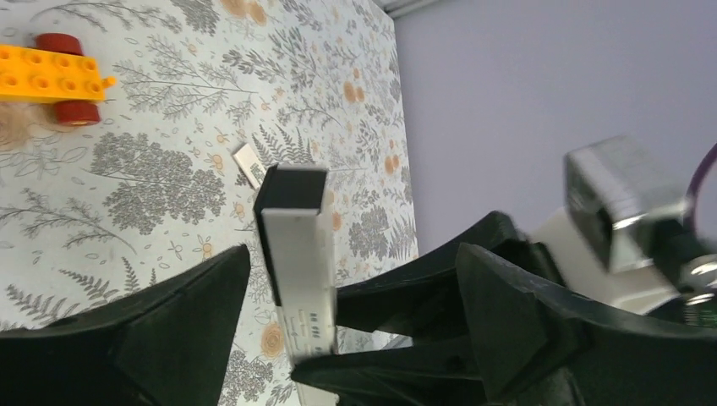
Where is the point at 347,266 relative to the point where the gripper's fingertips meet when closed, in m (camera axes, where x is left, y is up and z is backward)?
(0.019, -0.079, -0.443)

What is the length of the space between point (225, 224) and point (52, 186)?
0.511ft

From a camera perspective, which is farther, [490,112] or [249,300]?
[490,112]

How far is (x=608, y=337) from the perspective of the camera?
0.06 m

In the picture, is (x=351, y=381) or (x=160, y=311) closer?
(x=160, y=311)

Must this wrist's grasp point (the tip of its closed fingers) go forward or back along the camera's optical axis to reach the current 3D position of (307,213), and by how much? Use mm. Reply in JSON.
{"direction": "back", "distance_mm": 32}

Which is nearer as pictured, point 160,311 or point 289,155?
point 160,311

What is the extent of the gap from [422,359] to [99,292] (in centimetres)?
26.4

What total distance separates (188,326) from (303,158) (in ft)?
1.45

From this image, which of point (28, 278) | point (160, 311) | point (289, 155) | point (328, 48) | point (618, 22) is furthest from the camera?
point (618, 22)

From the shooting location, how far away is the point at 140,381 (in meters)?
0.07

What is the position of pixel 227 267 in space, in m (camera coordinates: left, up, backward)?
(0.045, -0.021, -0.122)

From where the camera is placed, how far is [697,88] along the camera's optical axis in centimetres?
62.0

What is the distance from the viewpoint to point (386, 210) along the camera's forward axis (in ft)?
2.43

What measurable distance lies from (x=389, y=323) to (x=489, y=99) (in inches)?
28.00

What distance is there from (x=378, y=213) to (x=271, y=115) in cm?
30.6

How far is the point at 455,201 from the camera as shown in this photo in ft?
2.76

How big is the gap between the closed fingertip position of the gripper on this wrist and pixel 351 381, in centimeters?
6.9

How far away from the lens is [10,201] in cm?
24.5

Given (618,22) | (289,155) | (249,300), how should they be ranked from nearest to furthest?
(249,300) < (289,155) < (618,22)

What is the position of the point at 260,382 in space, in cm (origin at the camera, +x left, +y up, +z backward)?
(11.4, -20.2, -41.5)

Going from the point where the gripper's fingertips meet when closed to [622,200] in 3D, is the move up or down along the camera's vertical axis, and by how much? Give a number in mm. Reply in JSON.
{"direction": "up", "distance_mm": 21}

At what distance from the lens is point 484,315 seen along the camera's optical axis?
12.0cm

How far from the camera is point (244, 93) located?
17.21 inches

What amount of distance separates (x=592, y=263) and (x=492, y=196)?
2.217 feet

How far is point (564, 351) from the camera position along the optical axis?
2.95 inches

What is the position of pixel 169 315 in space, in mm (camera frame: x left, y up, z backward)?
(45, -26, -86)
